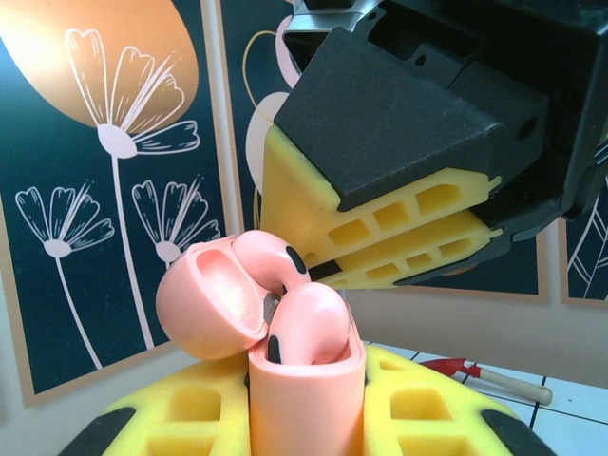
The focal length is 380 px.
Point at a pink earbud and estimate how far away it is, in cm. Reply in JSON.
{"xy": [269, 258], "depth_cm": 8.2}
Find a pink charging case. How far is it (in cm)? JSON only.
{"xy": [306, 399], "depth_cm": 6.0}
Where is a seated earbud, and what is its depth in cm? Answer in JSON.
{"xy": [312, 328], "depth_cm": 7.2}
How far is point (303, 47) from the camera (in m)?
0.157
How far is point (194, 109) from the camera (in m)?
0.607
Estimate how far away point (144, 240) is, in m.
0.539
